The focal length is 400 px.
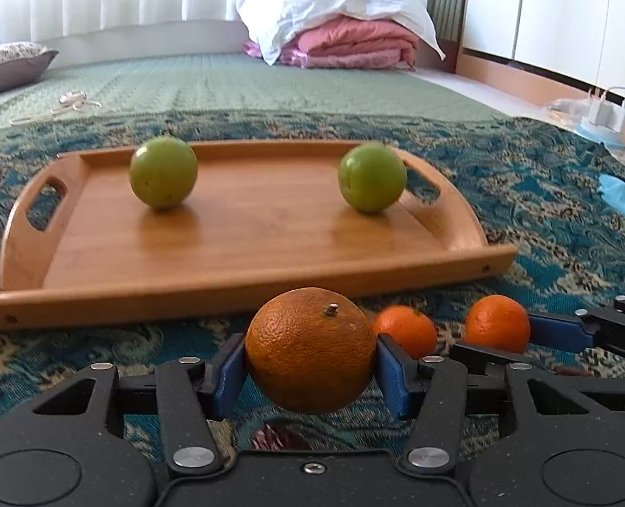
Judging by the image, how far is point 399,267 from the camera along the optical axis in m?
0.250

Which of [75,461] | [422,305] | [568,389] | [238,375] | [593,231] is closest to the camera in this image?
[75,461]

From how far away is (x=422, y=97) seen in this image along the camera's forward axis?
3.173 ft

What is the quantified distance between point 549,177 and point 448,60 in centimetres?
141.5

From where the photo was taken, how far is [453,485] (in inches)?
2.11

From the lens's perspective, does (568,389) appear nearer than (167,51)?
Yes

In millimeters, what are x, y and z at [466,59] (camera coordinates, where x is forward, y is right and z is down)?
(1570, 699, -873)

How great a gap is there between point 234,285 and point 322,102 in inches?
26.35

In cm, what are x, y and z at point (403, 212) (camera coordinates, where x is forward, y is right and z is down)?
(35.7, 8.2, -3.7)

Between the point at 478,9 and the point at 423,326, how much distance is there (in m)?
1.748

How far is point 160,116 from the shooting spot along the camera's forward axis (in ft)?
1.912

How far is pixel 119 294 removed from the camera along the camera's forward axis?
20.1 centimetres

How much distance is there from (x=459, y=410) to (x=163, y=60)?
1.573 m

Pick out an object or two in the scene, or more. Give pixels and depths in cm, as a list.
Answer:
- dark red date (281, 438): 15.4 cm
- wooden tray (235, 250): 28.2 cm

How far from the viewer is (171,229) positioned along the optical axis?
29.7 cm

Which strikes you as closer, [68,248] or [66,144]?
[68,248]

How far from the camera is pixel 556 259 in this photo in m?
0.323

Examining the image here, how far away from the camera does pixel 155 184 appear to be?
0.962 ft
